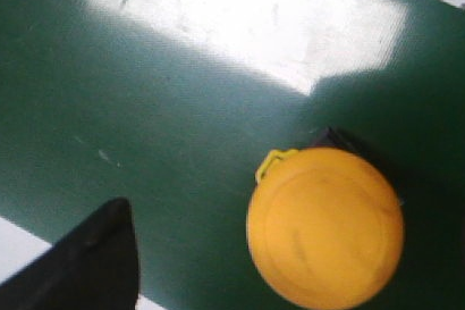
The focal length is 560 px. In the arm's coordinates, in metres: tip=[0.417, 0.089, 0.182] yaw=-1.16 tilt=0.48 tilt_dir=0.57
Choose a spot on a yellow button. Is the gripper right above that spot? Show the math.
Yellow button: pixel (324, 212)
Spot straight below the gripper: (313, 227)
Offset right in the image: about 0.003 m
Offset up in the image: about 0.003 m
Image right, in the arm's axes = (cos(yaw), sin(yaw)) = (cos(-1.16), sin(-1.16)) = (0.399, -0.917)
Image up, in the arm's axes = (-sin(yaw), cos(yaw)) = (0.917, 0.399)
Move = offset right * image right + offset up * image up = 0.003 * (0.399, -0.917) + 0.003 * (0.917, 0.399) = (0.004, -0.002) m
New position = tip + move = (0.417, 0.089) + (0.004, -0.002) = (0.421, 0.087) m
Length of the move = sqrt(0.004^2 + (-0.002)^2) = 0.004 m
Lined up (within 0.02 m)? 0.004 < 0.02, so yes
